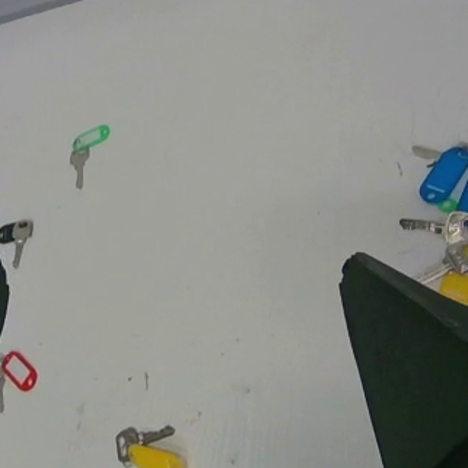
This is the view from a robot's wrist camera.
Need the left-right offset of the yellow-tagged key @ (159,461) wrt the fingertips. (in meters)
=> 0.014 m to the left.
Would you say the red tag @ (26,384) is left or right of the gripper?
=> Left, no doubt.
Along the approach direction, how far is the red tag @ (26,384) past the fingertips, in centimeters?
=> Roughly 11.7 cm.
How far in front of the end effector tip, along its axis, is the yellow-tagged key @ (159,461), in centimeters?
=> That'd be 3.4 cm.
